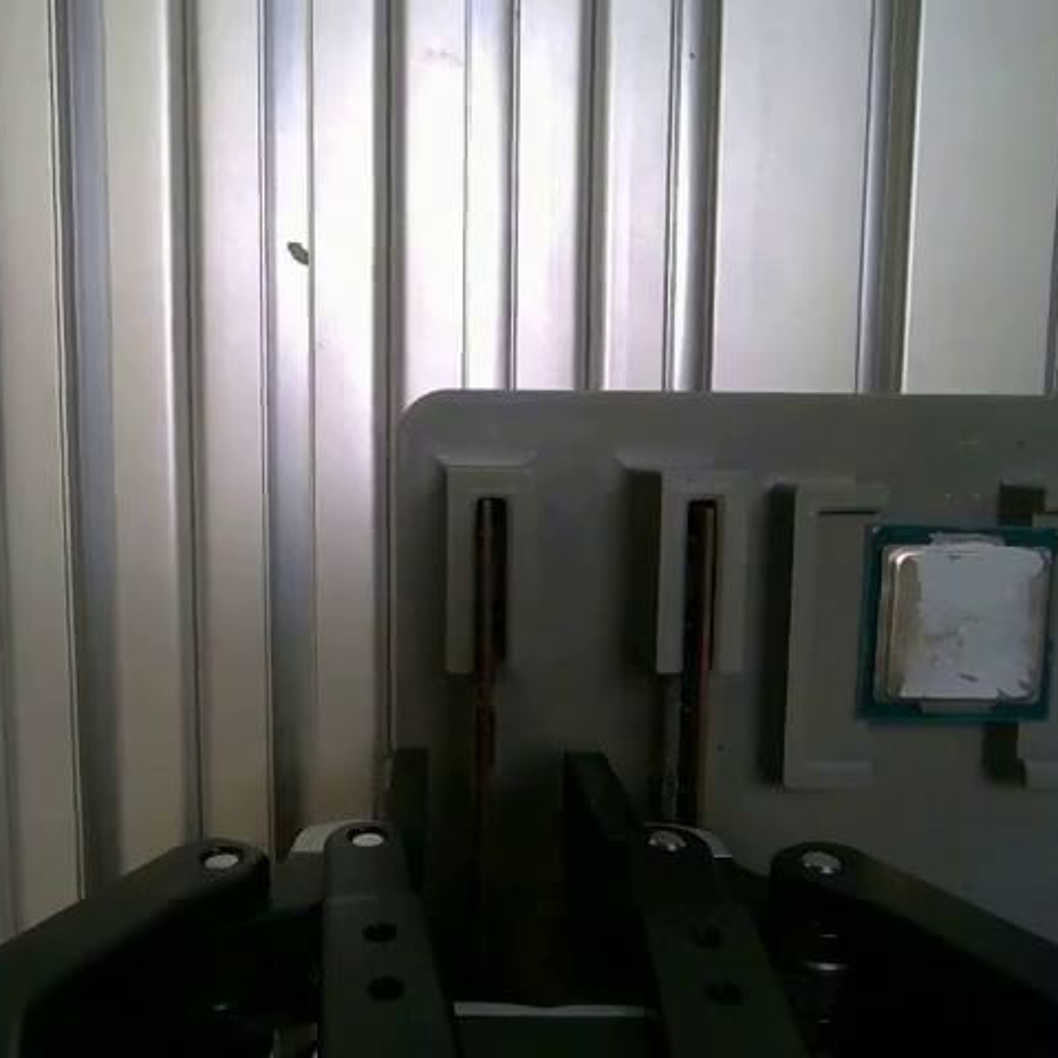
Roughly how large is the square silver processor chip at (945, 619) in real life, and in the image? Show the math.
True span ≈ 3.2 cm
Edge pixels: (878, 614), (1045, 627)
Apparent span = √((1045 - 878)² + (627 - 614)²) = 168 px
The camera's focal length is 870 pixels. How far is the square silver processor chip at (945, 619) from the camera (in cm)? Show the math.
Depth = focal length × true span / apparent span = 870 × 3.2 / 168 = 16.6 cm
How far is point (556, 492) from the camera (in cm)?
16.6
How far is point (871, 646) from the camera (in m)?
0.16
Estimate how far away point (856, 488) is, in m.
0.16
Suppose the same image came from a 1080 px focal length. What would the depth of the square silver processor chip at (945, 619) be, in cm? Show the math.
Depth = focal length × true span / apparent span = 1080 × 3.2 / 168 = 20.6 cm
